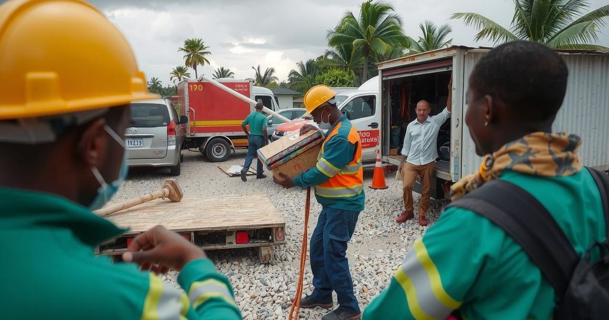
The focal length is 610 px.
**How far into the scene is the cardboard box near (x=292, y=153), counting from the camera?
Options: 8.3 metres | 4.5 metres**
4.5 metres

